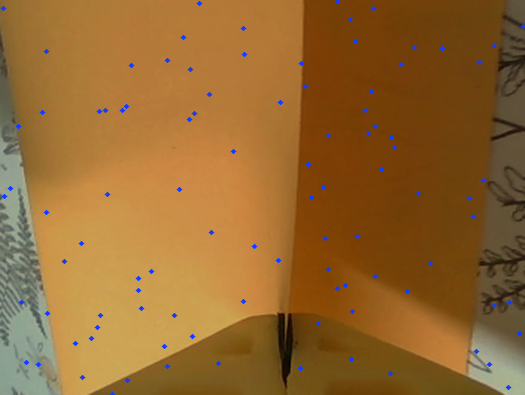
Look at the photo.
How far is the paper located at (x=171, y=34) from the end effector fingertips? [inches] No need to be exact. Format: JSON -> {"answer_in": 2}
